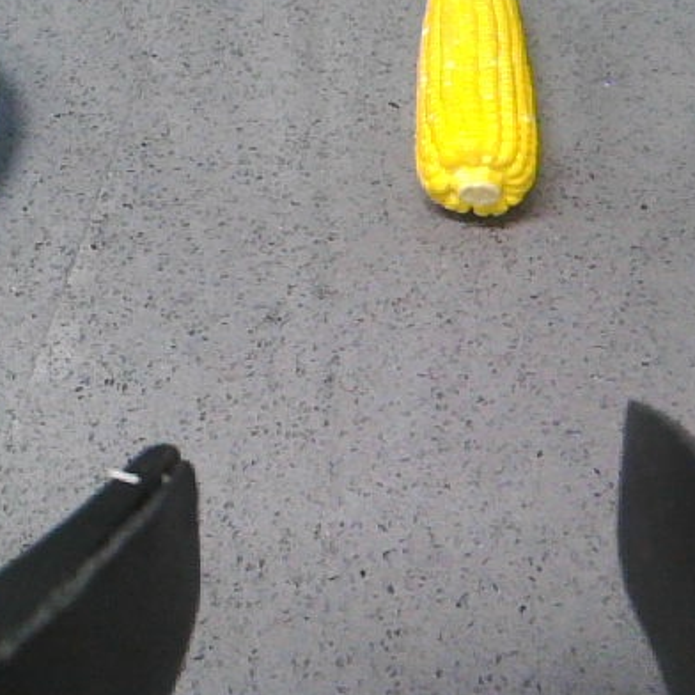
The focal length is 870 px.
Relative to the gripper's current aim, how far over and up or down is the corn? 2.9 cm right, then 1.5 cm up.
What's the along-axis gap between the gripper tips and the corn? 27.1 cm.
